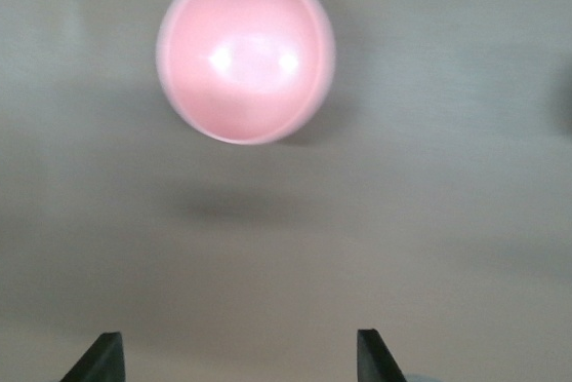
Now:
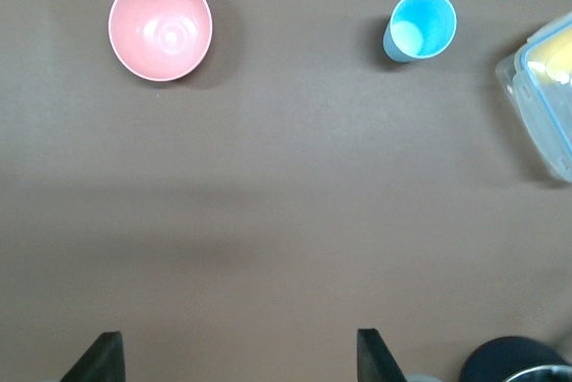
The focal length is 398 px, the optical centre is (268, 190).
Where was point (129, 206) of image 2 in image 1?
[174, 295]
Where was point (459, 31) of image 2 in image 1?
out of view
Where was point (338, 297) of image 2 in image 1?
out of view
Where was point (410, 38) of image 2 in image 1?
out of view
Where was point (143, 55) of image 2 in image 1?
[207, 97]
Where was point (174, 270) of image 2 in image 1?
[228, 381]
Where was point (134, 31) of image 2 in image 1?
[197, 60]
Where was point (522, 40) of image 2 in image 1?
out of view
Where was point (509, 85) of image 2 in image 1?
out of view
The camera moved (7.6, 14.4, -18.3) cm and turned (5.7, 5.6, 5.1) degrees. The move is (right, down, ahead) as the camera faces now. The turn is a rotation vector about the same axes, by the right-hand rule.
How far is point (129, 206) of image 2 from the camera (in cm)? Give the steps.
In image 1: (174, 295)
Lens distortion: small
With the camera's turn undone = (174, 295) rotated by (-5.7, -5.6, -5.1) degrees = (140, 353)
Shift in y = 353 - 206 = 147 px
Pixels from centre = 353 - 190 = 163 px
Depth = (focal length * move down - pixels from centre * move ahead) / shift = (398 * 14.4 - 163 * (-18.3)) / 147 = (5731.2 - (-2982.9)) / 147 = 8714.1 / 147 = 59.3 cm
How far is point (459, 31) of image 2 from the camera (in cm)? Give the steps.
In image 1: out of view, so can't triangulate
Depth by eye ~ 53.4 cm
